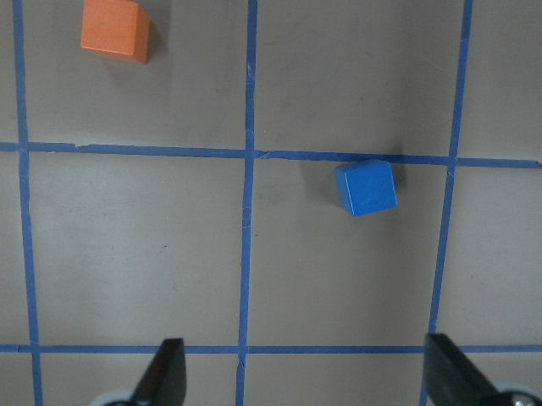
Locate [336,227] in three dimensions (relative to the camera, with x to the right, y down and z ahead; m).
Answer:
(0.076, 0.029, 0.466)

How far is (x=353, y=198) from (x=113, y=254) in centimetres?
27.8

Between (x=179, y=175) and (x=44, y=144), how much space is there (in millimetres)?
148

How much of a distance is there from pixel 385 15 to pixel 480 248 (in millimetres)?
297

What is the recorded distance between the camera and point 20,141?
0.426 m

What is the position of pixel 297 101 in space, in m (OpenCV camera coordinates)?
(0.028, -0.114, 0.439)

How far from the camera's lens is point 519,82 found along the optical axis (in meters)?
0.452

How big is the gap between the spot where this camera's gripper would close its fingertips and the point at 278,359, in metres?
0.358

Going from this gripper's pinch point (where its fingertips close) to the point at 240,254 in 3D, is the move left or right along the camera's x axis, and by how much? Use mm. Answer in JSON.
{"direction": "left", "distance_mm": 49}

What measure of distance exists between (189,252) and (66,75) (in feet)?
0.763

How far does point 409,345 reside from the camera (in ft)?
1.640

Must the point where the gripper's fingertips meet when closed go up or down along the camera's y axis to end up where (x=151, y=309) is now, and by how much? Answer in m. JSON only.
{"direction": "down", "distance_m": 0.069}

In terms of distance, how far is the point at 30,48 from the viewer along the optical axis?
16.18 inches

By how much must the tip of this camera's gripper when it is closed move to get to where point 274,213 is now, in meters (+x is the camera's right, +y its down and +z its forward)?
(-0.009, -0.045, 0.299)

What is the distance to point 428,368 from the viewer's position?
0.141 metres

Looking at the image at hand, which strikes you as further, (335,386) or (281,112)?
(335,386)

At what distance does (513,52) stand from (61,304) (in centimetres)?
59.7

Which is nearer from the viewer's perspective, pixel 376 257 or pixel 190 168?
pixel 190 168

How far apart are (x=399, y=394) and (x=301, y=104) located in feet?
1.279

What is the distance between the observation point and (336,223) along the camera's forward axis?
1.529 feet

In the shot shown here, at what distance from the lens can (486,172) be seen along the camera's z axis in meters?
0.468

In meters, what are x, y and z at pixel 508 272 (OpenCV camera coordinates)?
(0.295, 0.087, 0.492)

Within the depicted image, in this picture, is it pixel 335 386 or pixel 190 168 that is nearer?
pixel 190 168

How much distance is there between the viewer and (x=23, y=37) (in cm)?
40.9

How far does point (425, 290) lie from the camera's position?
48.8 cm
